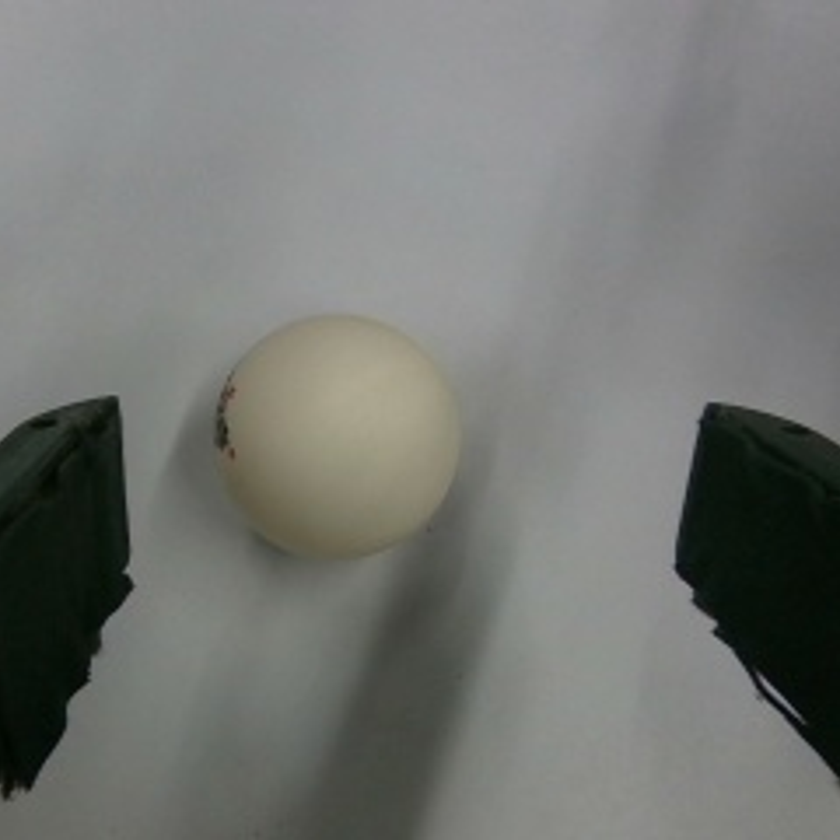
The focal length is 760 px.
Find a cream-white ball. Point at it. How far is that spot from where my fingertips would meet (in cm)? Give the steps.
Where the fingertips would meet: pixel (400, 470), depth ≈ 11.4 cm
Cream-white ball: pixel (341, 435), depth ≈ 10.8 cm
Forward = object depth - fingertip depth = 10.8 - 11.4 = -0.6 cm
Right of the fingertips ≈ -0.9 cm
Down from the fingertips ≈ -0.5 cm
Straight-line distance = sqrt(forward^2 + right^2 + down^2) = sqrt((-0.6)^2 + (-0.9)^2 + (-0.5)^2) = 1.2 cm
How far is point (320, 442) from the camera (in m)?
0.11
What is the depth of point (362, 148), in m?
0.16
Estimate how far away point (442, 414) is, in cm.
11.5
